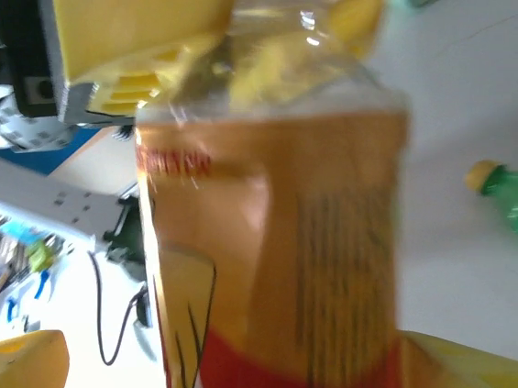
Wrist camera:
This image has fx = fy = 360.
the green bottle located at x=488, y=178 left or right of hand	right
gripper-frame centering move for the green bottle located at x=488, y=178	230 millimetres right, 36 millimetres down
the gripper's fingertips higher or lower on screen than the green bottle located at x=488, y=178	lower
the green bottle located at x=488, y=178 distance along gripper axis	231 millimetres
